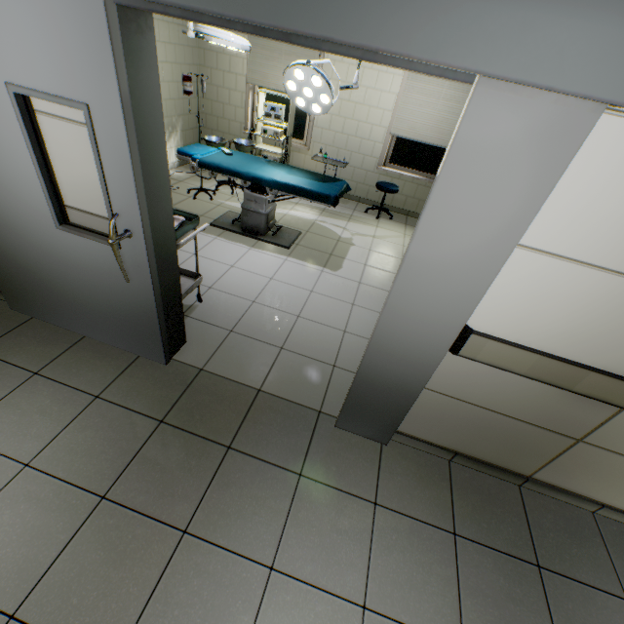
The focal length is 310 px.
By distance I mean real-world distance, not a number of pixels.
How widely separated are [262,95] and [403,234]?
341 cm

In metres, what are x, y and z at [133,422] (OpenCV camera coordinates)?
(-1.19, 0.74, 2.08)

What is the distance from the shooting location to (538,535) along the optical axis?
1.99 metres

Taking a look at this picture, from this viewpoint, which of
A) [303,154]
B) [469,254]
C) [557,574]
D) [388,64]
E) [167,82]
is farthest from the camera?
[303,154]

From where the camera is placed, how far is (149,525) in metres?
1.68

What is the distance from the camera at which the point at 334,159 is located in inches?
220

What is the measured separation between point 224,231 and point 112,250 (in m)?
2.74

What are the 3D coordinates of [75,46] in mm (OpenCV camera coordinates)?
(-981, -1103, 1295)

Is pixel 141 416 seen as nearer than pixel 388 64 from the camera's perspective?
No

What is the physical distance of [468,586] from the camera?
1.72 metres

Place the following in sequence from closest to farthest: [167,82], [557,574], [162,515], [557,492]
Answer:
[162,515]
[557,574]
[557,492]
[167,82]

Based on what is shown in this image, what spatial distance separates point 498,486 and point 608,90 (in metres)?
2.31

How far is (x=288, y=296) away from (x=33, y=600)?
107 inches

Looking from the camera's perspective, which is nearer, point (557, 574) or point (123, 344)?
point (557, 574)

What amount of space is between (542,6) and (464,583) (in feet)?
8.23

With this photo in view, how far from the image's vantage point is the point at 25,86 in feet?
4.77

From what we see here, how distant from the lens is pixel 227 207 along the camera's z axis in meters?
5.01

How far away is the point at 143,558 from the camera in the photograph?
5.15 ft

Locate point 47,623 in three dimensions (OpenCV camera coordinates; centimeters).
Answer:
(-114, 135, 135)

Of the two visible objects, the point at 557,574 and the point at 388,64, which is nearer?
the point at 388,64

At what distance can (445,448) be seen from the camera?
224cm

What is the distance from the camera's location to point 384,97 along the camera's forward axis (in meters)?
5.25

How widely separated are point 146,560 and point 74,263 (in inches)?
71.3
